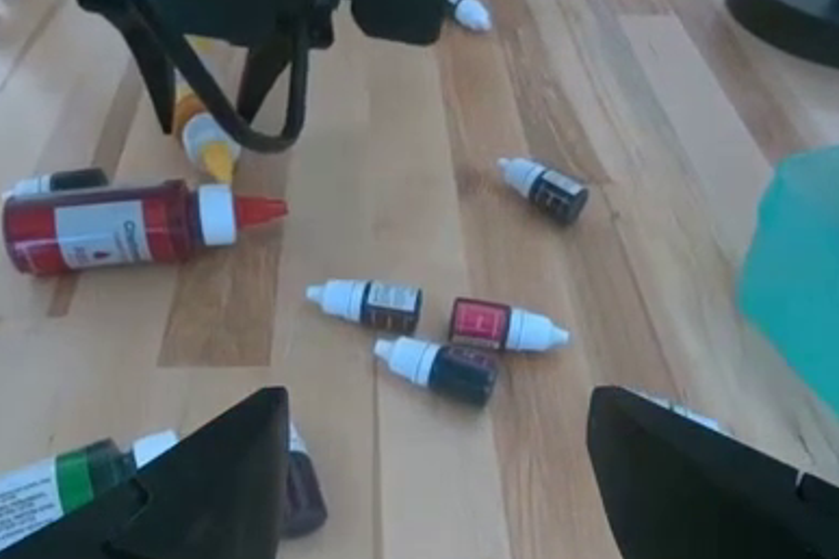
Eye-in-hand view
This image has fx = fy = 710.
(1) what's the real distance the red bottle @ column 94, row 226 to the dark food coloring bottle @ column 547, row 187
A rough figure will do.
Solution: 0.21m
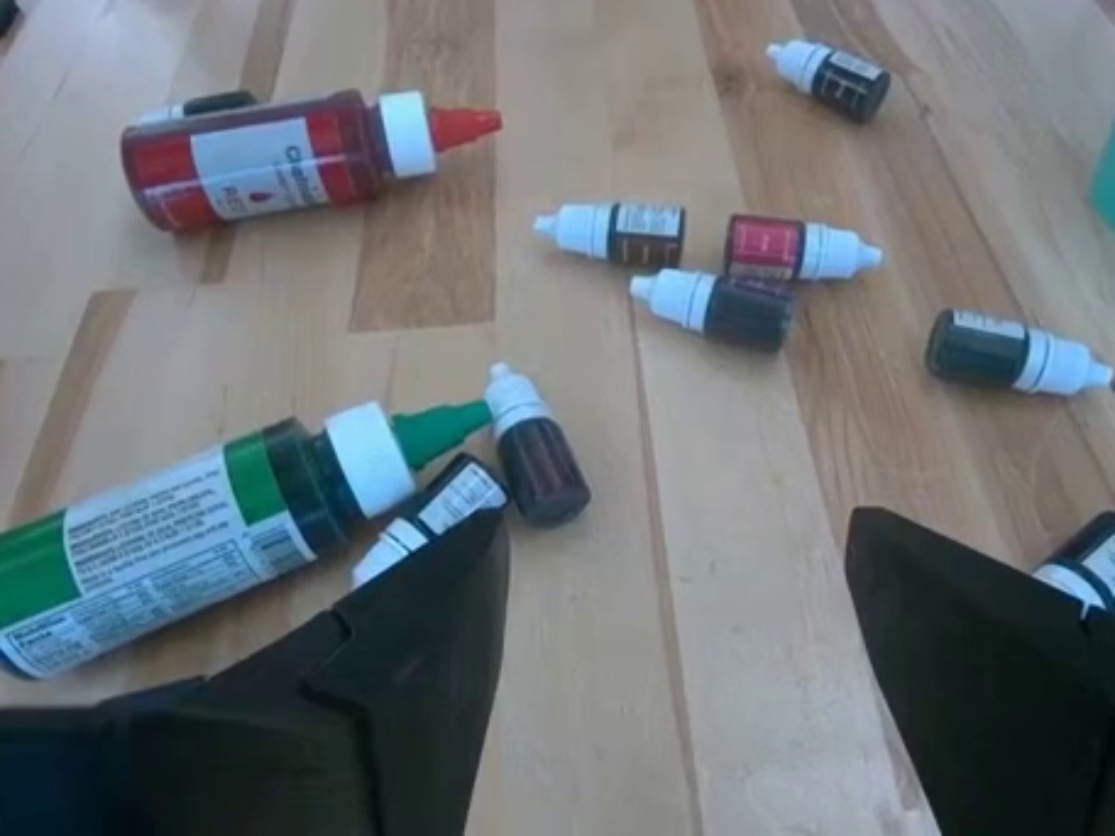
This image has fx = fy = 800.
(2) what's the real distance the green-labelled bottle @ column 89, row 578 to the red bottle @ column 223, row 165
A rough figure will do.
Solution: 0.14m
